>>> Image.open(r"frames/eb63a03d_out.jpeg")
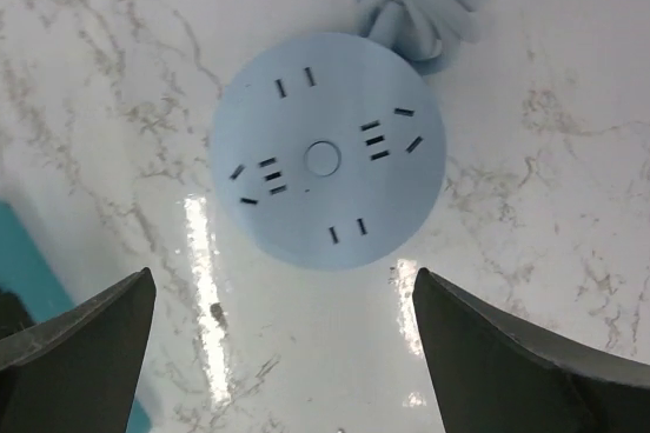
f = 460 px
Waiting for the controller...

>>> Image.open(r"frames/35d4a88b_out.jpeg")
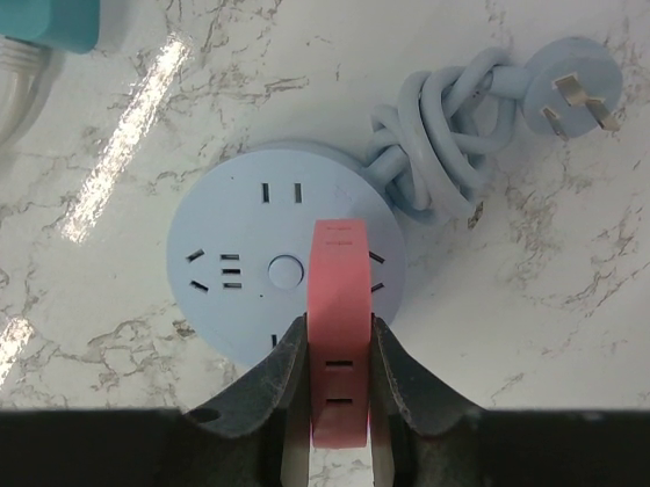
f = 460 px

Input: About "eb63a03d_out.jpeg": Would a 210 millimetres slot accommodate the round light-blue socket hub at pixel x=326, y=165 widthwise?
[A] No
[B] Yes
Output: [B] Yes
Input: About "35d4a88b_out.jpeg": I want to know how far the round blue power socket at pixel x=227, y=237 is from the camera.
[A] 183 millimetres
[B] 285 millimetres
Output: [A] 183 millimetres
